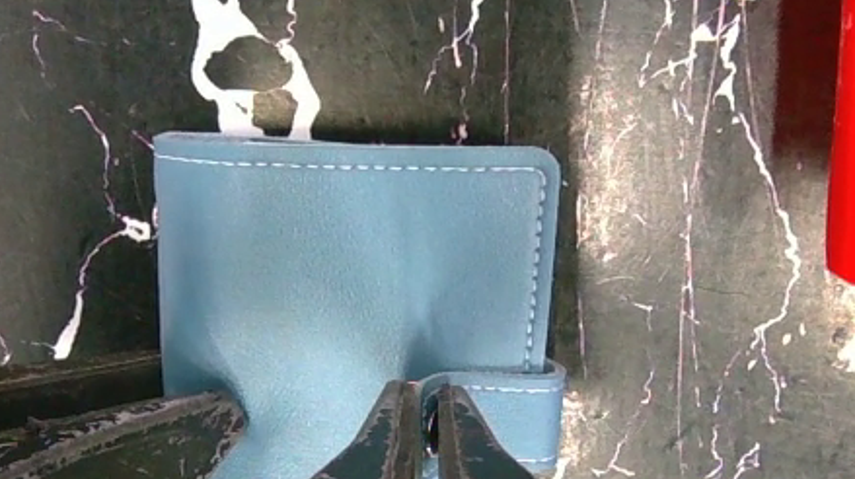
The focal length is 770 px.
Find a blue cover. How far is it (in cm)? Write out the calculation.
Location: (328, 271)
Edge pixels: (162, 329), (547, 318)
Size in the image = √((547 - 162)² + (329 - 318)²) = 385 px
True size ≈ 7.8 cm
Distance = focal length · true size / size in the image = 770 · 7.8 / 385 = 15.6 cm
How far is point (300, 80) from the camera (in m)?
0.154
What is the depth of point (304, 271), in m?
0.150
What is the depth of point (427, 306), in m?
0.150
